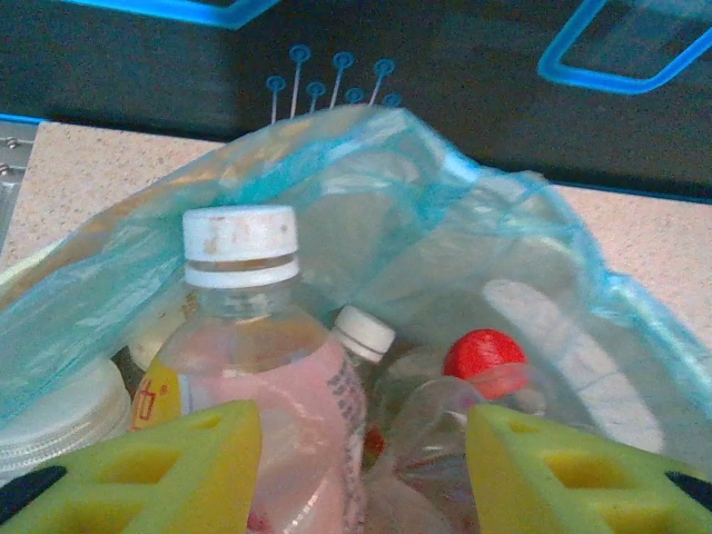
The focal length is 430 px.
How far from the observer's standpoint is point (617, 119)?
0.445 metres

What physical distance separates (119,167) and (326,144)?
0.377m

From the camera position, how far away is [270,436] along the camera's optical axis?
12.0cm

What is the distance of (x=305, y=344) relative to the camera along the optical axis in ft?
0.436

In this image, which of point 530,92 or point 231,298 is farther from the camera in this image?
point 530,92

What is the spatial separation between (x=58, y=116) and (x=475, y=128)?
1.409 feet

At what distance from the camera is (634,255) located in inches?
20.80

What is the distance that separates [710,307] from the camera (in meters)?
0.527

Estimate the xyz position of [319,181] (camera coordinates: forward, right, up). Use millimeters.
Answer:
(150, -12, 29)

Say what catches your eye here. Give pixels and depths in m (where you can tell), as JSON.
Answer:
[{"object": "pink-labelled bottle", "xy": [278, 389], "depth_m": 0.123}, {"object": "light-blue bag", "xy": [367, 178]}]

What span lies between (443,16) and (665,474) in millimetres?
350

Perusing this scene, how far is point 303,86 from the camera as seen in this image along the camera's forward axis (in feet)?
1.311

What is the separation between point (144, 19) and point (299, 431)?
0.348 m

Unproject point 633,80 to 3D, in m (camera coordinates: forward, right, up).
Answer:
(0.394, 0.255, 0.171)

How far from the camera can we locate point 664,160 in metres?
0.514

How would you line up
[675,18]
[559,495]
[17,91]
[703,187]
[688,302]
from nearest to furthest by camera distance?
[559,495]
[675,18]
[17,91]
[688,302]
[703,187]

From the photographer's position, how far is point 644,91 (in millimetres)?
407

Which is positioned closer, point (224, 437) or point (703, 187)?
point (224, 437)
